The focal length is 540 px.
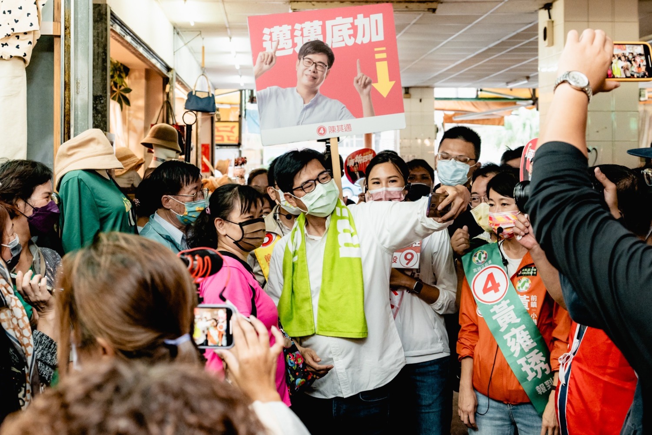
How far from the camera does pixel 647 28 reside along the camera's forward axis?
26.5 ft

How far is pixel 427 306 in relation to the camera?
2584 millimetres

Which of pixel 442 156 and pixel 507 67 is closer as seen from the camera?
pixel 442 156

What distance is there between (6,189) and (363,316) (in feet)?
5.60

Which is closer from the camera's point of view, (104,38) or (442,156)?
(442,156)

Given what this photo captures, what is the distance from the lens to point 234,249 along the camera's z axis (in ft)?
7.55

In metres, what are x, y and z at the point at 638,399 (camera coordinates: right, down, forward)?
(0.68, 0.40, 1.18)

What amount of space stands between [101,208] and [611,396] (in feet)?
8.48

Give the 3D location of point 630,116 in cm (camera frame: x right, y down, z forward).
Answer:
(375, -124, 666)

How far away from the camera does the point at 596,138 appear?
21.7 ft

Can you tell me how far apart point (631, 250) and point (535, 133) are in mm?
10855

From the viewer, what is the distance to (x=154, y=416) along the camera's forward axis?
0.63 metres

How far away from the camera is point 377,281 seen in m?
2.29

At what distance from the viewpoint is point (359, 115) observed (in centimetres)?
289

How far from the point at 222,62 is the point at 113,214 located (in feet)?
26.9

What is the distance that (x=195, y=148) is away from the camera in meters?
9.41

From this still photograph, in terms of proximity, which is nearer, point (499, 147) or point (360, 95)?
point (360, 95)

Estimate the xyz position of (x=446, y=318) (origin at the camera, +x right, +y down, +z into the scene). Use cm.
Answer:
(67, 56, 300)

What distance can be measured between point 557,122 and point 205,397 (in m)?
0.80

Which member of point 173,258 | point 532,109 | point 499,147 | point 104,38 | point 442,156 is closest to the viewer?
point 173,258

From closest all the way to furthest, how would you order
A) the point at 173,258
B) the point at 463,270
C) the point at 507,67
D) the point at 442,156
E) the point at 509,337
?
the point at 173,258 → the point at 509,337 → the point at 463,270 → the point at 442,156 → the point at 507,67

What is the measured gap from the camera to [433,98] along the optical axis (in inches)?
532

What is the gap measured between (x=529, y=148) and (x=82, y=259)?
1581 millimetres
